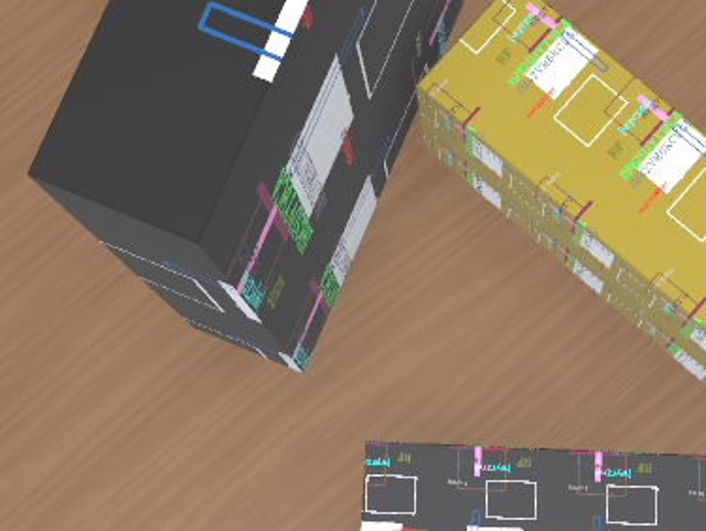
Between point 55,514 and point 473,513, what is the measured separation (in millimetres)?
192

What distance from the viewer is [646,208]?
663mm

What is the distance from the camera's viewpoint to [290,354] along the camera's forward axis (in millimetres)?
705

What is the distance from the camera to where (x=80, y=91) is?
1.612ft

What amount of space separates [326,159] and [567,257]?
0.547 feet

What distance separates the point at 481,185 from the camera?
75.0 cm

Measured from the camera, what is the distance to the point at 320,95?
56.1cm

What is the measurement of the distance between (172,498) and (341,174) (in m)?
0.188

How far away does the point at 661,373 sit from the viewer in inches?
29.33

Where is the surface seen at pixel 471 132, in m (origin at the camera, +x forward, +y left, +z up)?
(0.677, -0.049, 0.054)

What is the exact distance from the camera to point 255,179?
517mm

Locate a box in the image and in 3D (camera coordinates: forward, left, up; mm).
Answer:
(264, 76), at (488, 26, 55)

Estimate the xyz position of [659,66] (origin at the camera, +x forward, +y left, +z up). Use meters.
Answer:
(0.773, -0.144, 0.094)

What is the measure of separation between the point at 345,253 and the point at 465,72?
107 millimetres

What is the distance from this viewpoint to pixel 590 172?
0.668 metres
